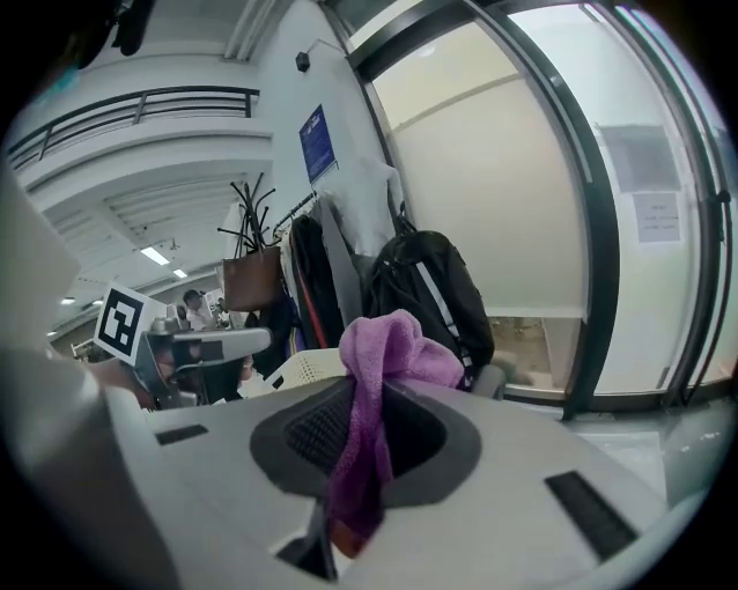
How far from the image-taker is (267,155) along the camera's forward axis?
1.31 meters

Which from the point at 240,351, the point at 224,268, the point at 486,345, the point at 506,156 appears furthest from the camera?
the point at 224,268

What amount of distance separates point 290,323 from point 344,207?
0.60m

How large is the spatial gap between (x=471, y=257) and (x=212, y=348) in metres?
1.06

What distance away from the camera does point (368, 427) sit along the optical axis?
0.10m

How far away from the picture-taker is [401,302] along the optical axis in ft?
1.55

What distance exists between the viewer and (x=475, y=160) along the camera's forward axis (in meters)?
0.67

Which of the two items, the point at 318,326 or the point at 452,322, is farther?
the point at 318,326

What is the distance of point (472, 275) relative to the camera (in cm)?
89.8

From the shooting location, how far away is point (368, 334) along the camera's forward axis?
0.344 feet

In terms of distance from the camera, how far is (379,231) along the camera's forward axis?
640 mm

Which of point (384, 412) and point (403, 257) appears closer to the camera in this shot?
point (384, 412)

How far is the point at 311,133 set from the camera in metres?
0.87

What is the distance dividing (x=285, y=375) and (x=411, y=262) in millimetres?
500

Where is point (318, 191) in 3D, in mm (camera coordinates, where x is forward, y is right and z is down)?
(790, -254, -525)

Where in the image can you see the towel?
(386, 345)

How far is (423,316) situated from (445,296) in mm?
117

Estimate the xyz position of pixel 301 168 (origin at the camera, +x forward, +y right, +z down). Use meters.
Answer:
(1.041, -0.484, -0.909)
